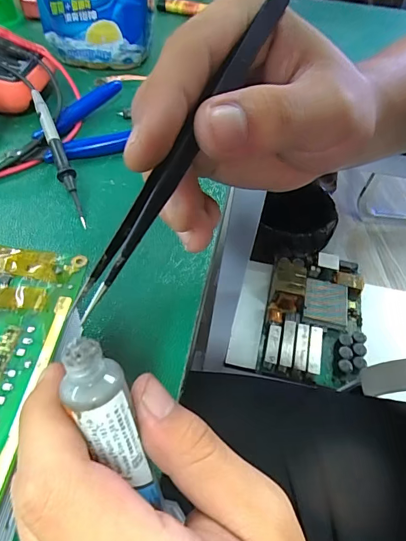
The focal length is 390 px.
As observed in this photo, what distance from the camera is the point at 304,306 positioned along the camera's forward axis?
896 mm

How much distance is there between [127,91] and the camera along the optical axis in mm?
355

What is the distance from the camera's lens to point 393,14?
22.20 inches

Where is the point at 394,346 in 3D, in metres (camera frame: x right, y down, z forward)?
(0.453, 0.181, 0.930)

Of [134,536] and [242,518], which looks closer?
[134,536]

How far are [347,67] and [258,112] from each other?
0.06m

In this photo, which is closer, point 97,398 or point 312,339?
point 97,398

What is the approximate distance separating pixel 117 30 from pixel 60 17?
0.05m

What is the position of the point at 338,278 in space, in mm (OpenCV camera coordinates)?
(330, 19, 956)

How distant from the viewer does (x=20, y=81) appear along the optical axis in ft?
1.00

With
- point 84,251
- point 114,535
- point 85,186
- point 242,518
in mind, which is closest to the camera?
point 114,535

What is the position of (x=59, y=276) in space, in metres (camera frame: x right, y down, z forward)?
(-0.067, 0.003, 0.181)

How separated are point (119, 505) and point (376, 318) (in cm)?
95.3

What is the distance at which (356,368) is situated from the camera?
0.80m

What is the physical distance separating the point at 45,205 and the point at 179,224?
170 mm

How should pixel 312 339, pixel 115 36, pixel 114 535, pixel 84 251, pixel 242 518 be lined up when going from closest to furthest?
pixel 114 535 → pixel 242 518 → pixel 84 251 → pixel 115 36 → pixel 312 339

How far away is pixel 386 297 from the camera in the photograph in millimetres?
947

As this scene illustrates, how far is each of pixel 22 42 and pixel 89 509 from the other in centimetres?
36.5

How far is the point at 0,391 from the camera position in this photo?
0.15 m

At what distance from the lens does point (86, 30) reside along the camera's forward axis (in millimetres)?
353

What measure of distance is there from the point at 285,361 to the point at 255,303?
0.533ft

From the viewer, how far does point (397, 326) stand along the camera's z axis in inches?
36.90

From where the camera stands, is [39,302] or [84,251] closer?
[39,302]
